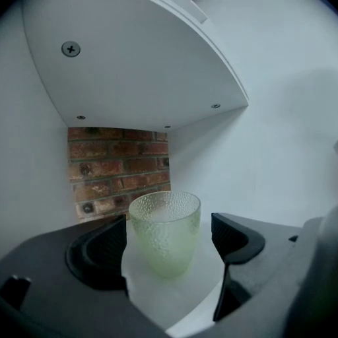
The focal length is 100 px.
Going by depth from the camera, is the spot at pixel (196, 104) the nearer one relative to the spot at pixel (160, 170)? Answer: yes
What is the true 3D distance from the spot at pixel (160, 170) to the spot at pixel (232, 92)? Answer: 341 millimeters
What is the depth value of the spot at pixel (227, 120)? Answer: 156 millimeters
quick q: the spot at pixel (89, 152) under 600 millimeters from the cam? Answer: yes
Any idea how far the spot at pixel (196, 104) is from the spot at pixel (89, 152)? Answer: 294 millimeters
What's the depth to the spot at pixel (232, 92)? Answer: 96 millimeters
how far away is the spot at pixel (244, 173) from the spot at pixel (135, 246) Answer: 230 millimeters
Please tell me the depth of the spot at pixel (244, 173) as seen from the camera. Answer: 148 millimeters
